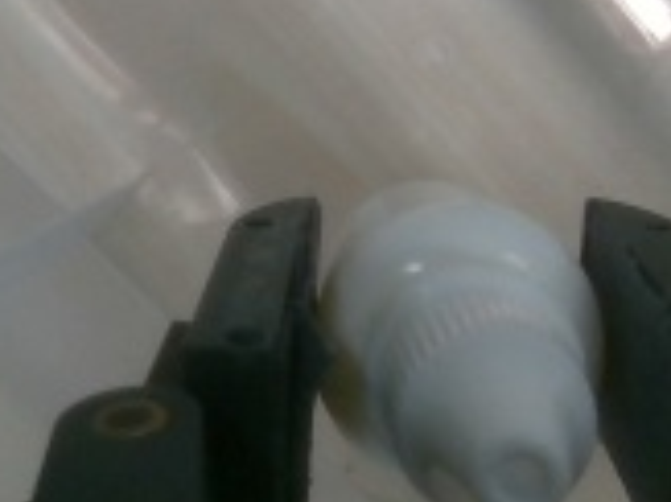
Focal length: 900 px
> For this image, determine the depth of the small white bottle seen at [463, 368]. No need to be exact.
It's roughly 3 in from the lens.
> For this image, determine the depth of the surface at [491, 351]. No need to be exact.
It's roughly 3 in from the lens.
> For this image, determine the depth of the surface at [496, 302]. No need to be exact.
It's roughly 3 in from the lens.
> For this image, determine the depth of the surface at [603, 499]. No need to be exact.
It's roughly 7 in from the lens.
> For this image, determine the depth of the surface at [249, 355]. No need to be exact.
It's roughly 3 in from the lens.
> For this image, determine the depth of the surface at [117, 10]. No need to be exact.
It's roughly 6 in from the lens.
